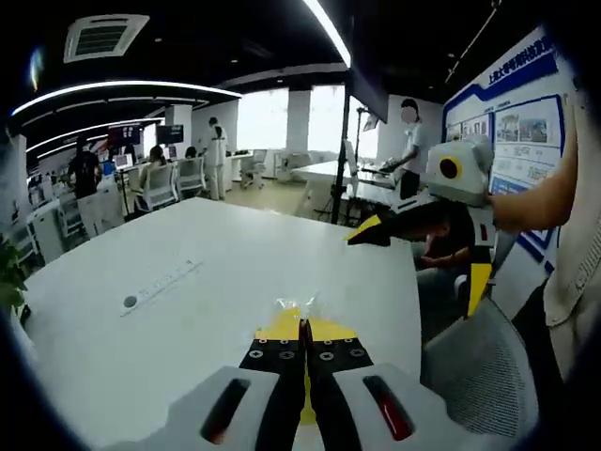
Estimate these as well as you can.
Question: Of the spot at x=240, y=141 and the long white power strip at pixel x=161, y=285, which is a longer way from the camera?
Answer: spot at x=240, y=141

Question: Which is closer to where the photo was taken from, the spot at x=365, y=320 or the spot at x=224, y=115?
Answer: spot at x=365, y=320

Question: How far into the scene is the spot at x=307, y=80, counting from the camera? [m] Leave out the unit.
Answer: 3.87

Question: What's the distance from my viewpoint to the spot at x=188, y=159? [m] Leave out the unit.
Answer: 2.59

